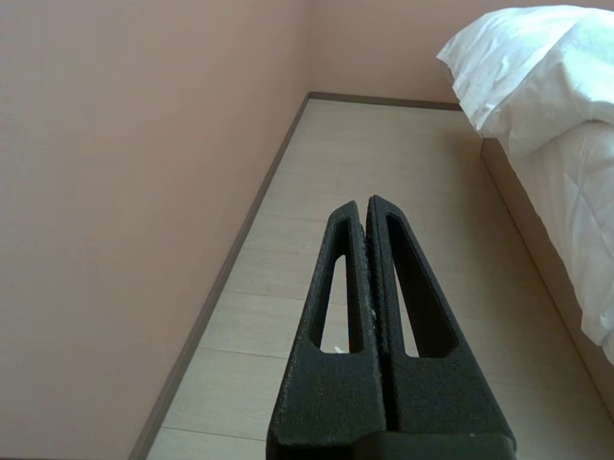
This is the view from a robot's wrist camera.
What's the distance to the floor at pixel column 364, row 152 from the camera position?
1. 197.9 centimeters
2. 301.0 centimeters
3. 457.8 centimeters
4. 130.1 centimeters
1.
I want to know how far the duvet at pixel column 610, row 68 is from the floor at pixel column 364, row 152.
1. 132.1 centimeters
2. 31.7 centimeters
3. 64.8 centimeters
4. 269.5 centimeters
1.
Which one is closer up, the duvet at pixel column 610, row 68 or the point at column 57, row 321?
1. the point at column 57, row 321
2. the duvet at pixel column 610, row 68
1.
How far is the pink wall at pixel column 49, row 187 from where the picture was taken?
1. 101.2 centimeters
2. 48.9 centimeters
2.
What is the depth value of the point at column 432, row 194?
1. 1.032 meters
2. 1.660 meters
2.
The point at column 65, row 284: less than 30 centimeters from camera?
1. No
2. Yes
1.
